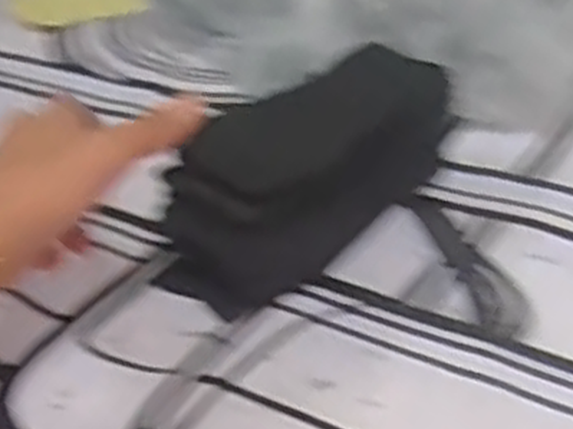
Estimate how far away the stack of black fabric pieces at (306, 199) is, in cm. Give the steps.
Opposite edges: (162, 279), (449, 115)
Actual size ≈ 19.6 cm
Size in the image = √((449 - 162)² + (279 - 115)²) = 331 px
Focal length ≈ 960 px
Depth = focal length × actual size / size in the image = 960 × 19.6 / 331 = 56.8 cm
